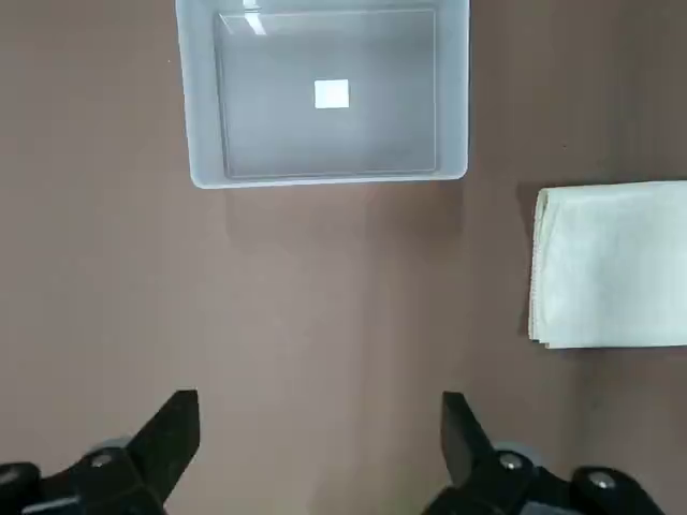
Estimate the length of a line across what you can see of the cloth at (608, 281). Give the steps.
Physical size ~ 23.7 cm
Edges: (608, 186), (608, 346)
Size in pixels = 346 - 186 = 160 px
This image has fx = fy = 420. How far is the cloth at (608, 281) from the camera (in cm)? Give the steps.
Depth = focal length * physical size / size in pixels = 420 * 23.7 / 160 = 62.2 cm
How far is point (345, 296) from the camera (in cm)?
61.1
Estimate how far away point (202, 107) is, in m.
0.508
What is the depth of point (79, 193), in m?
0.584
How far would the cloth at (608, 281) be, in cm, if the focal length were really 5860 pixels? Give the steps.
Depth = focal length * physical size / size in pixels = 5860 * 23.7 / 160 = 868.0 cm
